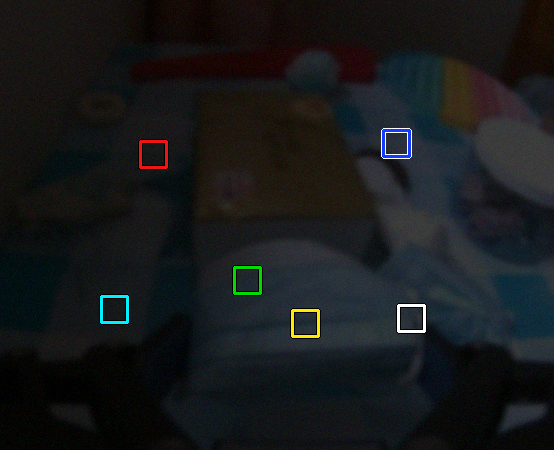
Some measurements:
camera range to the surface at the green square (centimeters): 13.6
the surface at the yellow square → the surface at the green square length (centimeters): 2.4
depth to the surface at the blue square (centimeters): 38.6
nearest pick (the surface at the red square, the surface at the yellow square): surface at the yellow square
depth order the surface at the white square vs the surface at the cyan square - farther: surface at the cyan square
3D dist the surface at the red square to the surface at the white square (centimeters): 25.8
